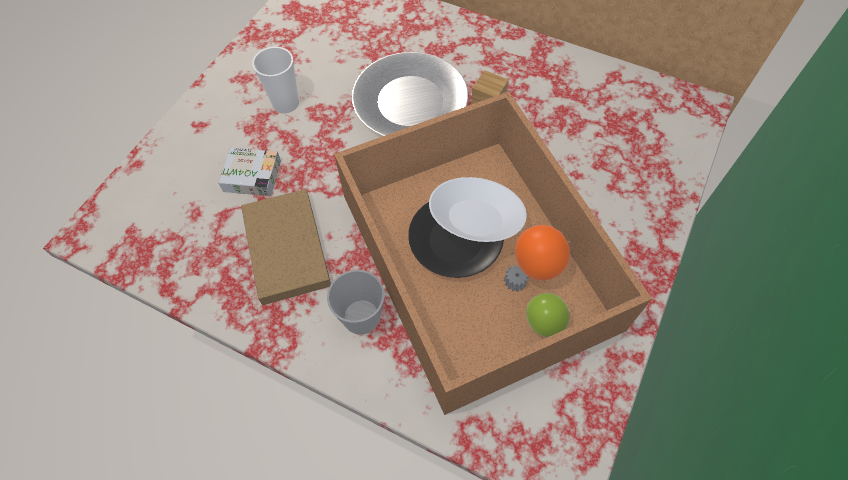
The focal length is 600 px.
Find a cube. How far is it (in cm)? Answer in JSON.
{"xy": [488, 86], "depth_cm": 107.5}
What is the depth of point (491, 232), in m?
0.929
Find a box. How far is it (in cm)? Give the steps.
Pixel: (250, 171)
Edge pixels: (223, 169), (276, 174)
Size in the image = sqrt((276 - 223)^2 + (174 - 169)^2) = 53 px
True size ≈ 9.1 cm
Depth = focal length * true size / size in the image = 600 * 9.1 / 53 = 103.0 cm
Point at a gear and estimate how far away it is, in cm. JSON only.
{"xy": [515, 278], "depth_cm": 91.5}
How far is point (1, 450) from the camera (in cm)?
157.9
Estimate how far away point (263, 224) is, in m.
0.967
